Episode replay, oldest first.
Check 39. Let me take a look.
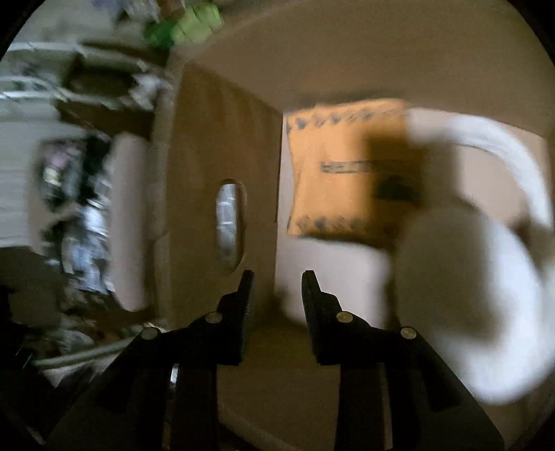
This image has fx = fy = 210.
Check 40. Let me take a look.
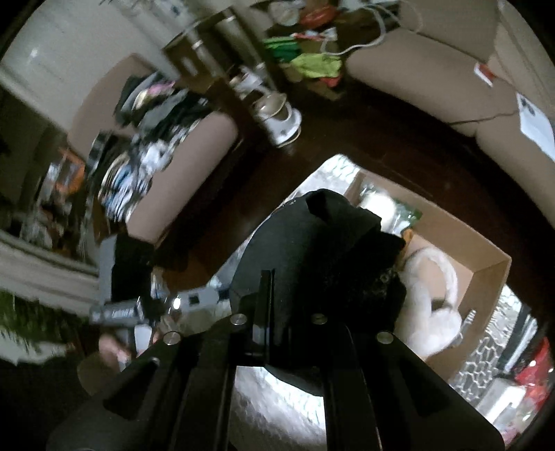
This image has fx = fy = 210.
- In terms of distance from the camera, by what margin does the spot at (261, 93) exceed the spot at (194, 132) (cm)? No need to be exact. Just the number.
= 24
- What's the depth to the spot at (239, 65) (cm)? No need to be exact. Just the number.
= 109
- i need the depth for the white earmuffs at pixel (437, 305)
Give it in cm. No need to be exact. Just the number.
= 36
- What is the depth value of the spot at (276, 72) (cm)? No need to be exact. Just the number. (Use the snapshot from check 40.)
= 112
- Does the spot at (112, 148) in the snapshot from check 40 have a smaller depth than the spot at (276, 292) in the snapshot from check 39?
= no
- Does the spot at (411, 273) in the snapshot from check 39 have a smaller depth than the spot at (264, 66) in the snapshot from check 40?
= yes
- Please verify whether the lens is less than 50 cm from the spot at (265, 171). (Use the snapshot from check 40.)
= no
